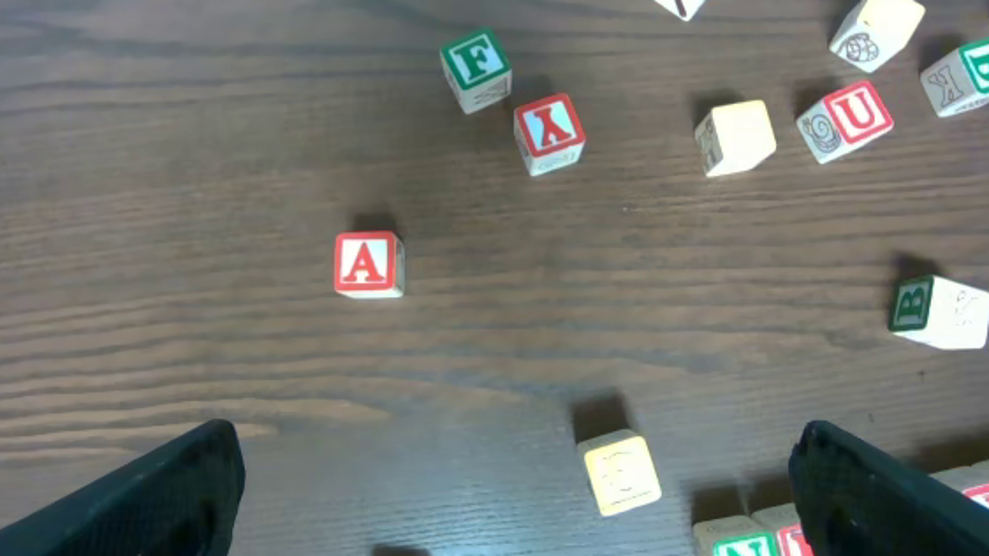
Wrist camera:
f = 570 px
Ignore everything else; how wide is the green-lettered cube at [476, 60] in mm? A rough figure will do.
Probably around 35 mm.

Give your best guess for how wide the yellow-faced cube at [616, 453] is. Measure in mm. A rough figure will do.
I'd say 30 mm.

